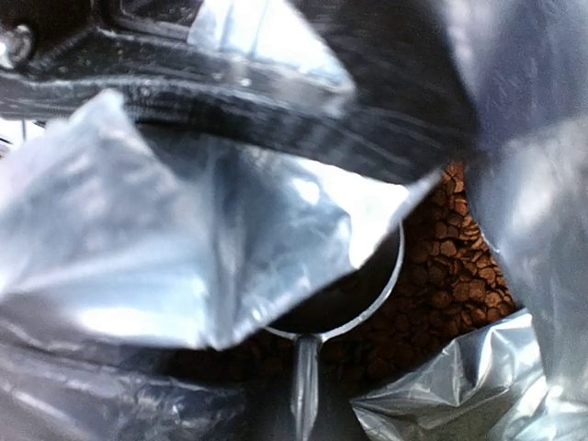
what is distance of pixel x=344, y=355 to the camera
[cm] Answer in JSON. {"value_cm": 10.4}
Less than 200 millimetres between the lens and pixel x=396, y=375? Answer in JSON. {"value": true}
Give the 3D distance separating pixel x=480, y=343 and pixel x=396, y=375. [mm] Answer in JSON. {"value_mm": 34}
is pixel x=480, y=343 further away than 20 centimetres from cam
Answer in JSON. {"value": false}
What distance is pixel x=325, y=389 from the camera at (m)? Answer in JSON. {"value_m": 0.070}
